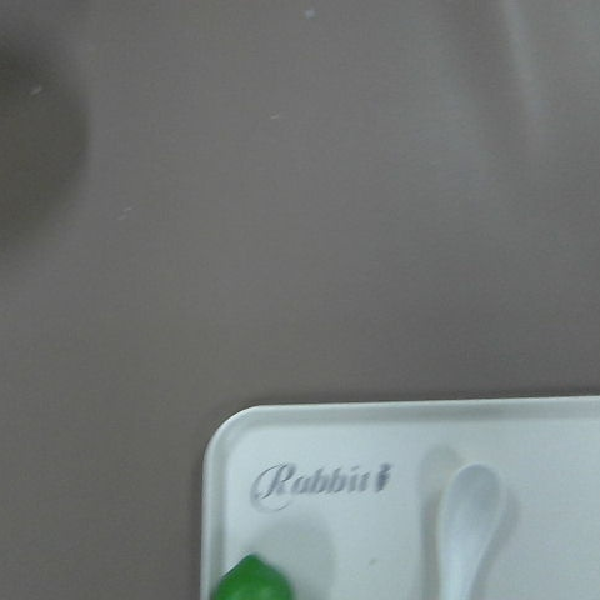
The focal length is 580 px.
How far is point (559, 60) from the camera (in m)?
0.445
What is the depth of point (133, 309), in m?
0.389
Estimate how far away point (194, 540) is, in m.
0.353
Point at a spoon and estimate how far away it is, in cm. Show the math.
Pixel: (473, 500)
Endpoints: (437, 522), (489, 543)
Size in the image = sqrt((489 - 437)**2 + (543 - 522)**2) = 56 px
Physical size ~ 3.2 cm
Depth = focal length * physical size / size in the image = 580 * 3.2 / 56 = 33.1 cm
